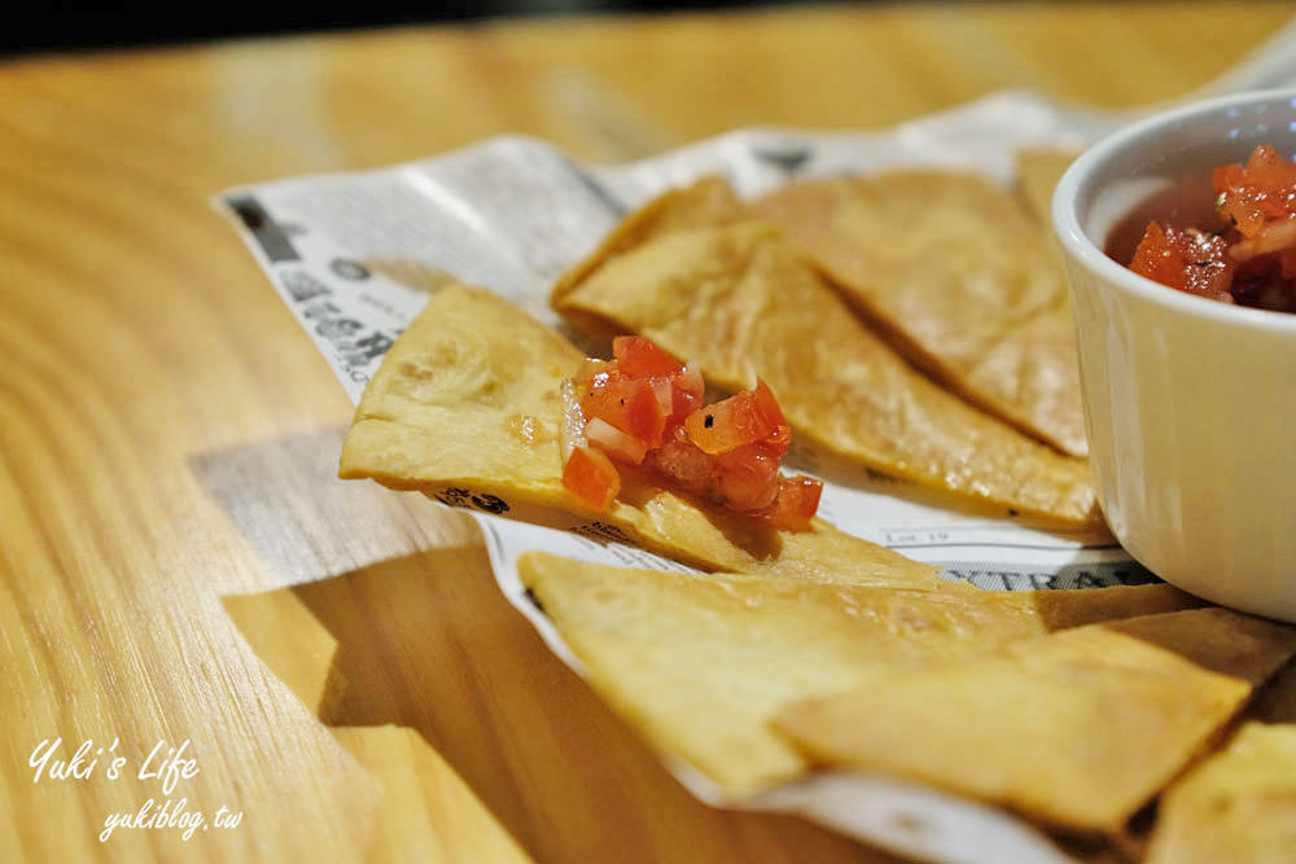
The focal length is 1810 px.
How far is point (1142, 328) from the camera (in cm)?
27.5
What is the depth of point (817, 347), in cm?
36.4
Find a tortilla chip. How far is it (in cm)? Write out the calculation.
Pixel: (771, 647)
Endpoints: (579, 657), (1191, 600)
Apparent size = sqrt((1191 - 579)^2 + (657 - 600)^2) = 615 px
Physical size: about 9.0 cm
Distance = focal length * physical size / apparent size = 1810 * 9.0 / 615 = 26.5 cm
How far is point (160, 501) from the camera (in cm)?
33.5
